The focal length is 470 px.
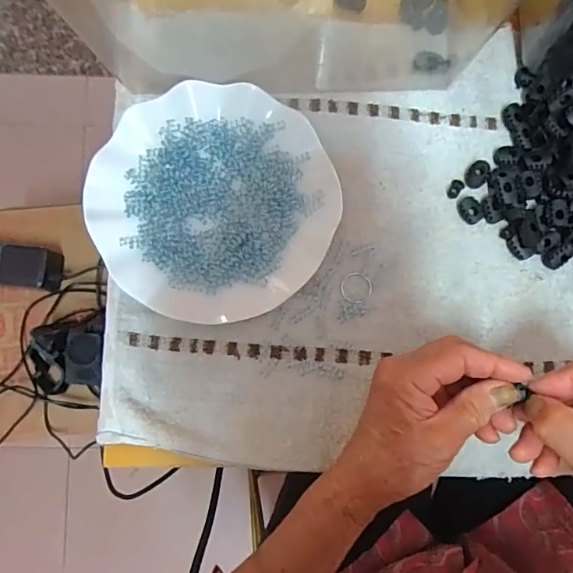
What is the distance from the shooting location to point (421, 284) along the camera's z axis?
0.376 m

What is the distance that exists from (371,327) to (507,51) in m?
0.260

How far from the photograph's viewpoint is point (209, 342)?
14.69 inches

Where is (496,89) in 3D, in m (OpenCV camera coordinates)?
(0.177, -0.165, 0.396)

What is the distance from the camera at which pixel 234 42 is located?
0.408m

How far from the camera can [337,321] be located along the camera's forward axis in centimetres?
37.2

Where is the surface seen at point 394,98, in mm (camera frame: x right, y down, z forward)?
(90, -156, 397)

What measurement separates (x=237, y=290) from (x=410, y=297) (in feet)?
0.451

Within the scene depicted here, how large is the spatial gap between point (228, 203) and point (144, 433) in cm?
18.9

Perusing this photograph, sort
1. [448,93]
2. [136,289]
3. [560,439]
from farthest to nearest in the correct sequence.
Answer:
[448,93] → [136,289] → [560,439]

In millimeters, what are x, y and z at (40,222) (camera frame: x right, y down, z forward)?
(-341, -88, 676)

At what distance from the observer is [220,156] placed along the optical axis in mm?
384

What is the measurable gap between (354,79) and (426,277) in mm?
177

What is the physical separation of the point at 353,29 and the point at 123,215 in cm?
24.6

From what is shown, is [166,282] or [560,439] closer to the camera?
[560,439]

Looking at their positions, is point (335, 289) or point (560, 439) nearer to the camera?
point (560, 439)

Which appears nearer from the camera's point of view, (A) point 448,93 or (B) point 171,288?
(B) point 171,288

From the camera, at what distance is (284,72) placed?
15.83 inches

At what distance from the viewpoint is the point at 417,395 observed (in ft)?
0.925

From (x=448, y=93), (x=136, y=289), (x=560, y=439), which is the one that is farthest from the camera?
(x=448, y=93)

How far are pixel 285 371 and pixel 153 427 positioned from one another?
4.22 inches

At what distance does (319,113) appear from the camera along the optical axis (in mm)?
397

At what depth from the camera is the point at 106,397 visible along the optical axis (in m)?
0.367
